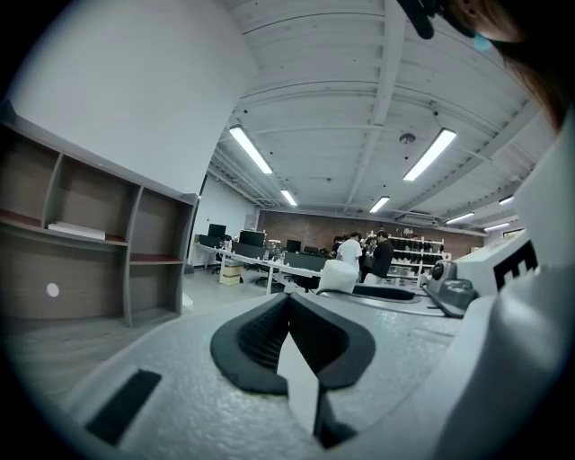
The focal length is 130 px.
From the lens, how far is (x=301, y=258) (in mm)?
2393

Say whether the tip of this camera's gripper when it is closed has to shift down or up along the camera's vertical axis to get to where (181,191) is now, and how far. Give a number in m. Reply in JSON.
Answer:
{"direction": "up", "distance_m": 0.238}

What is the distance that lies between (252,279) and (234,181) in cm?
303.9

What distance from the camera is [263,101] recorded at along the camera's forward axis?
1.402 meters

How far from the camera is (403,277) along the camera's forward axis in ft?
12.319

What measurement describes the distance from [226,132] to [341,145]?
2019 mm

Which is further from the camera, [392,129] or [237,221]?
[237,221]

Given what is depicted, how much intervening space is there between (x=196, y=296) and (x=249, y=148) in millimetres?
2654

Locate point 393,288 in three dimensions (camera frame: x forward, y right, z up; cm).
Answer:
(11.7, 11.4, -6.7)

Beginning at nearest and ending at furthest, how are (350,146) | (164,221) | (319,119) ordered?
(164,221) < (319,119) < (350,146)

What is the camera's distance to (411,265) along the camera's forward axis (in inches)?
147.93

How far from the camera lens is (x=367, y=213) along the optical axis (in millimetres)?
4489

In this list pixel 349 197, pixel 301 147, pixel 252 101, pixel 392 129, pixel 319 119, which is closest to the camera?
pixel 392 129

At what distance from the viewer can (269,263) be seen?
98.40 inches

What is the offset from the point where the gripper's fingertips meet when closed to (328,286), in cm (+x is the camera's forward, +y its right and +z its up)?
(0.0, 2.7, 0.1)

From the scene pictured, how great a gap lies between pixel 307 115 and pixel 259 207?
13.695 ft

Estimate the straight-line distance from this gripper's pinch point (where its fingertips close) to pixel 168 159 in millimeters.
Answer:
800

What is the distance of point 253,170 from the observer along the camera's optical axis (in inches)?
132.47

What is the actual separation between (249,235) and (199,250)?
1930mm

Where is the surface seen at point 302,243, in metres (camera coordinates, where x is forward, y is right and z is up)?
(4.849, 0.498, -0.628)

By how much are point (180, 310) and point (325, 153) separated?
9.392 ft

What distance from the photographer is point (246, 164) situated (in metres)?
3.125

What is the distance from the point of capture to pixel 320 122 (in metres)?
1.670

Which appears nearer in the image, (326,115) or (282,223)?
(326,115)

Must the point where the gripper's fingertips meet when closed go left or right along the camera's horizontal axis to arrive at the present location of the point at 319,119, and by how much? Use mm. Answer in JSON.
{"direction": "right", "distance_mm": 430}

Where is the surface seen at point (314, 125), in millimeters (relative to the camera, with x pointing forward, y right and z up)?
(1558, 341, 1360)

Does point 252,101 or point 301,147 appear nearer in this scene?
point 252,101
